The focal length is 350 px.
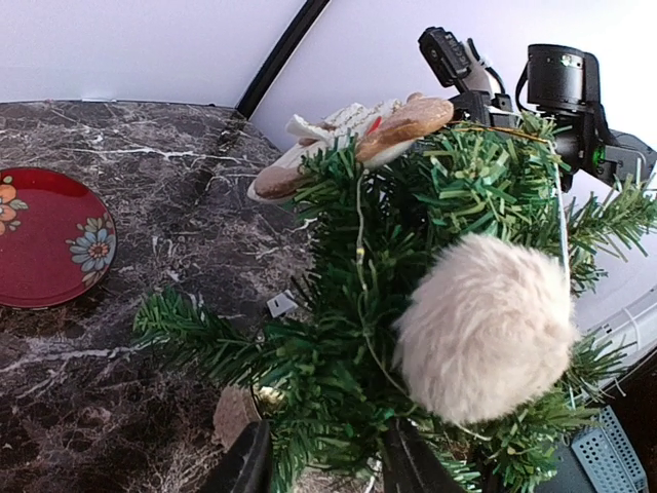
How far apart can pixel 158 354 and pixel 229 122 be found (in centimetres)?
49.7

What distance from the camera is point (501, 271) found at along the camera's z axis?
0.08 m

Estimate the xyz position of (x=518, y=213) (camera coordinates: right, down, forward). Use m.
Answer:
(0.070, -0.012, 0.109)

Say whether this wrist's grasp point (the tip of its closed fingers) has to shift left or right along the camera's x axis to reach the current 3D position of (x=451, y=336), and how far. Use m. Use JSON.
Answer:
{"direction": "right", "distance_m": 0.027}

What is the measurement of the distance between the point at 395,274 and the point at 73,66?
52.8 centimetres

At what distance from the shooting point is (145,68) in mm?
479

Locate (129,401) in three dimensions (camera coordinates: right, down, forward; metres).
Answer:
(-0.132, 0.107, 0.206)

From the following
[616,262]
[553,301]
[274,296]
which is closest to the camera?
[553,301]

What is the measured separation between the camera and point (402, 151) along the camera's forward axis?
0.13m

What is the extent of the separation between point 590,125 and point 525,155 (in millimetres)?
224

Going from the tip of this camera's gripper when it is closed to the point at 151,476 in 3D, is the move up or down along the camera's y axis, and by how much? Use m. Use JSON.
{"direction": "down", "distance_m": 0.094}

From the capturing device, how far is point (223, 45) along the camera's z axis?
0.57 meters

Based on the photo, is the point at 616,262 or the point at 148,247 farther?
the point at 616,262

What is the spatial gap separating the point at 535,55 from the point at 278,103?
0.59 meters

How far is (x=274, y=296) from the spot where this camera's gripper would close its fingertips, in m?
0.29

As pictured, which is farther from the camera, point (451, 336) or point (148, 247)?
point (148, 247)

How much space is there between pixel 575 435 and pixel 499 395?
0.77m

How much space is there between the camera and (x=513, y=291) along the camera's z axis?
74 millimetres

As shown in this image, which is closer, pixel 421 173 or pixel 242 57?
pixel 421 173

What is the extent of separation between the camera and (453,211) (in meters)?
0.10

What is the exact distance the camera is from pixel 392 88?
615mm

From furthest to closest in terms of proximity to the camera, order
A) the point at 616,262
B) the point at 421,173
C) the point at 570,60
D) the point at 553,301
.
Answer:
the point at 616,262, the point at 570,60, the point at 421,173, the point at 553,301

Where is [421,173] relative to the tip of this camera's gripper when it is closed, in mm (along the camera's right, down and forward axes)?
(33, -80, 27)

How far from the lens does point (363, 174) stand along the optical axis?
0.13m

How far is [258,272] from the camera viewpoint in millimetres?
388

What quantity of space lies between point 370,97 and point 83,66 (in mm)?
510

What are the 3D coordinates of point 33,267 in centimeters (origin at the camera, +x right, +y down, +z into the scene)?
(-22.3, 1.5, 21.2)
